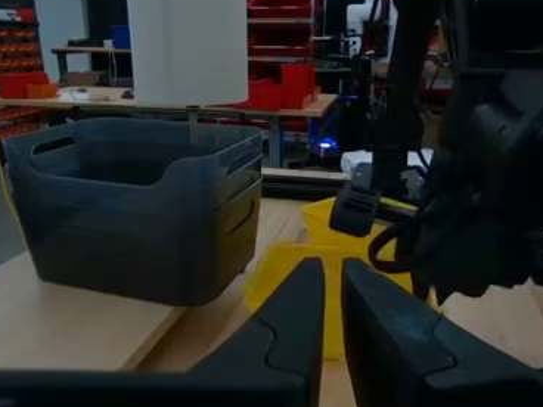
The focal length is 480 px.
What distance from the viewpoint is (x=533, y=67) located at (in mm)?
279

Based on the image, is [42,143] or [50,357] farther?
[42,143]

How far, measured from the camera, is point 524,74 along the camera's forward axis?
0.268m

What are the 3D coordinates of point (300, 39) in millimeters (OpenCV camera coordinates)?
(208, -1168, 3374)

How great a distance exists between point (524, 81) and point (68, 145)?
0.423m

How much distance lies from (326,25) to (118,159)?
327.9 cm

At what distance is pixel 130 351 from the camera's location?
1.159ft

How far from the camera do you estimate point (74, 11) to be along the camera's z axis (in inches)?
159.07

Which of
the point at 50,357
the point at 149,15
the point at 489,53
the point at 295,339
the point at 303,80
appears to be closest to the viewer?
the point at 295,339

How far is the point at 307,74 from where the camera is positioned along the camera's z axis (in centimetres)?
206.0

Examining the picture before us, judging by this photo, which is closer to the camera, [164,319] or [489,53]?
[489,53]

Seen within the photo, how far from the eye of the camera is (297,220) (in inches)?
28.02

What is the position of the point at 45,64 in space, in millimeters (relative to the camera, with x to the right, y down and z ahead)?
(-1912, -1182, 4120)

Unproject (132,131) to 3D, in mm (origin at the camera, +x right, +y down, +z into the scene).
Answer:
(-150, -78, 526)

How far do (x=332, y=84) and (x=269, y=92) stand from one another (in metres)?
0.652

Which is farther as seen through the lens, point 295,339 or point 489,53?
point 489,53

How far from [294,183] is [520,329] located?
1.551 ft

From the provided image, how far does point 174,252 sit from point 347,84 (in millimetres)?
2321

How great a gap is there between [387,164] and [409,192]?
0.059 meters

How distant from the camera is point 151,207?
1.283 ft

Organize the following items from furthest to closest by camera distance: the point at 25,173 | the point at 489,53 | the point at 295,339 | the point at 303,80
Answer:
the point at 303,80
the point at 25,173
the point at 489,53
the point at 295,339

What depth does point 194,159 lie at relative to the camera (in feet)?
1.238

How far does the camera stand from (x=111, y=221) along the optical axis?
40.8 cm
